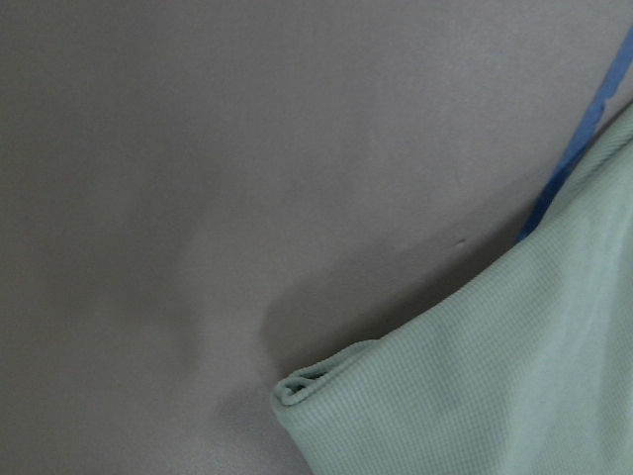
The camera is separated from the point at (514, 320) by 19cm.
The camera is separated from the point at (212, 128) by 18cm.
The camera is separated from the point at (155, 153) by 17cm.
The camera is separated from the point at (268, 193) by 19cm.
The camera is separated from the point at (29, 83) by 16cm.
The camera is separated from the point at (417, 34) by 20cm.
